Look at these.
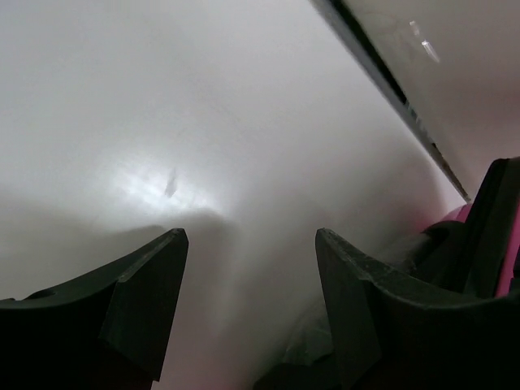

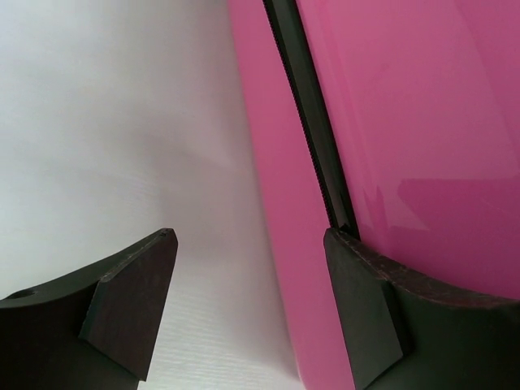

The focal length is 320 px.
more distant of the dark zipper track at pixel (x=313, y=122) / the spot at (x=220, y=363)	spot at (x=220, y=363)
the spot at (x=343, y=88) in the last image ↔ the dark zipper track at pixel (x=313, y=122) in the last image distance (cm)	1.9
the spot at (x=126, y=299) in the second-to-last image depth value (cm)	8.5
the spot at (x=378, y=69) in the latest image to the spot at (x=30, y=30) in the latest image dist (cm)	21.1
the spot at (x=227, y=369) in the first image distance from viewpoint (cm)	18.4
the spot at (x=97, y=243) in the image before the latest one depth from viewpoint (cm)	13.8
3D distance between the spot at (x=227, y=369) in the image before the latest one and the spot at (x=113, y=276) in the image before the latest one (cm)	12.6
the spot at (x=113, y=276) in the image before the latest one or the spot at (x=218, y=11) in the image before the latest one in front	spot at (x=113, y=276) in the image before the latest one
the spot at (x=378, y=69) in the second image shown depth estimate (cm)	11.6
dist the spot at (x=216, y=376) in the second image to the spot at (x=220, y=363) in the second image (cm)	0.8
